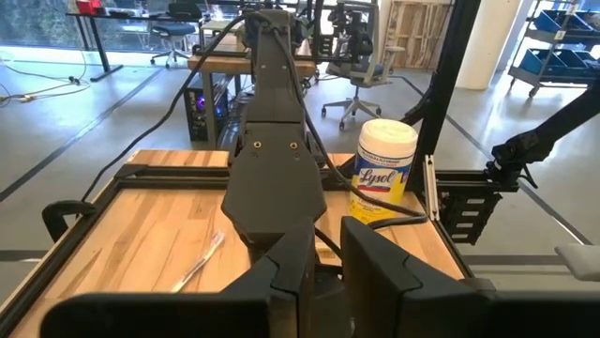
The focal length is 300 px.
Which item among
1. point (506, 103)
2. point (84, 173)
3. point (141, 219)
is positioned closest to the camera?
point (141, 219)

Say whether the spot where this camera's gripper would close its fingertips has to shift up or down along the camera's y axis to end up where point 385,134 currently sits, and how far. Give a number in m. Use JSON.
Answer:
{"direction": "up", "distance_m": 0.087}

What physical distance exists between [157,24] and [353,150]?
3.48 m

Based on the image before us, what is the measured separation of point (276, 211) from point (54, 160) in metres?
2.99

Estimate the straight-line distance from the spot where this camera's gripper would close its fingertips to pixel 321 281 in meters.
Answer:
0.10

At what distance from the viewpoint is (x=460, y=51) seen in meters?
0.59

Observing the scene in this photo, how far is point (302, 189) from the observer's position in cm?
19.0

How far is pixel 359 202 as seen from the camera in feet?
2.06

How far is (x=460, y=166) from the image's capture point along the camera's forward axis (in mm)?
2568

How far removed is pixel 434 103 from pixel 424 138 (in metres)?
0.08

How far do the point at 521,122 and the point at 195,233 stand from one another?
4095mm

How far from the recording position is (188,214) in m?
0.66

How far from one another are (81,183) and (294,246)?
2.65 meters

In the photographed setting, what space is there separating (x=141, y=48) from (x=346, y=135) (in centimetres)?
360.5

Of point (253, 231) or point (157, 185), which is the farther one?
point (157, 185)

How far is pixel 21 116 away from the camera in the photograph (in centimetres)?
304.7

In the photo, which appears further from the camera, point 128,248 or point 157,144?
point 157,144

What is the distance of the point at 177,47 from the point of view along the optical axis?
465.0cm

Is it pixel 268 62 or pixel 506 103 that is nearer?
pixel 268 62

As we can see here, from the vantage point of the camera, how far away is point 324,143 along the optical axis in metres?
2.85

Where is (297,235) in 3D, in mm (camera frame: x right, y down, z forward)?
(-1, 18, 89)

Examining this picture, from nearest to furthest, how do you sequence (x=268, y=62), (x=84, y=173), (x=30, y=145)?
(x=268, y=62)
(x=84, y=173)
(x=30, y=145)

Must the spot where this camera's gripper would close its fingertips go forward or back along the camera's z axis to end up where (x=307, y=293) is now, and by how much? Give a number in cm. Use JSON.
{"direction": "back", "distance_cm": 3.4}

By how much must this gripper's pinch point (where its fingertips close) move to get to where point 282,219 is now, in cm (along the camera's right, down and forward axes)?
(-2.1, 0.9, 7.0)

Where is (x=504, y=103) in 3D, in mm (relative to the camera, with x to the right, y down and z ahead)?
(2759, -924, 4087)

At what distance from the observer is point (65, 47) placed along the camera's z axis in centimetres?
445.5

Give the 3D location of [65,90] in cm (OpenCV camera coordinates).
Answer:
(-292.8, -100.3, 371.0)
